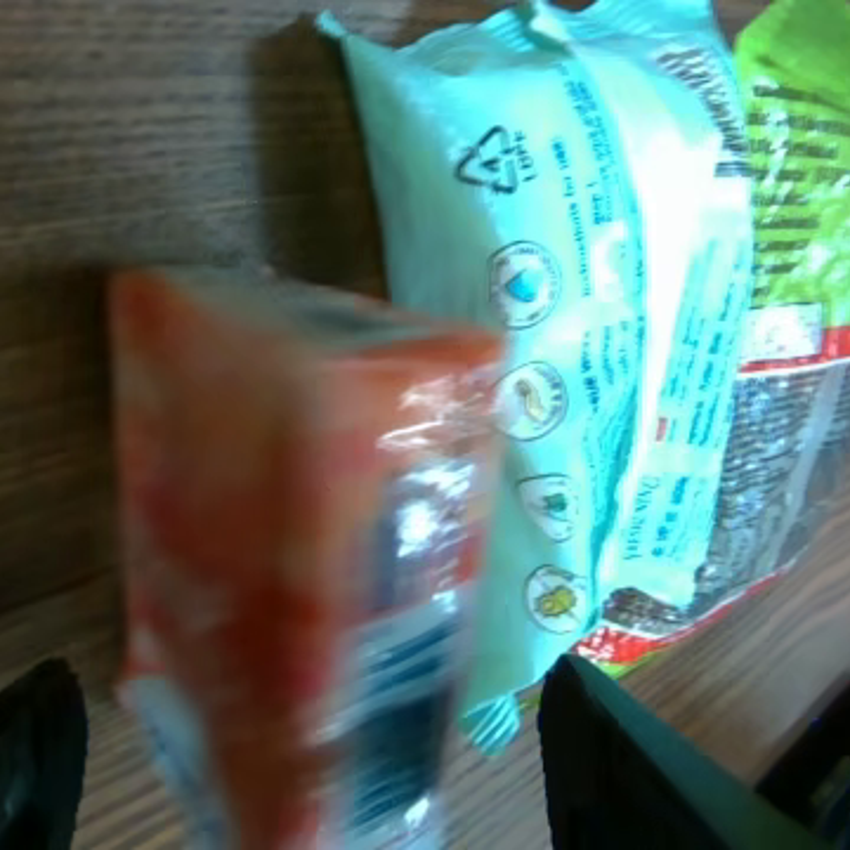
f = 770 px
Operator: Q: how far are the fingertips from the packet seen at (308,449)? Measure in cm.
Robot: That's about 4.2 cm.
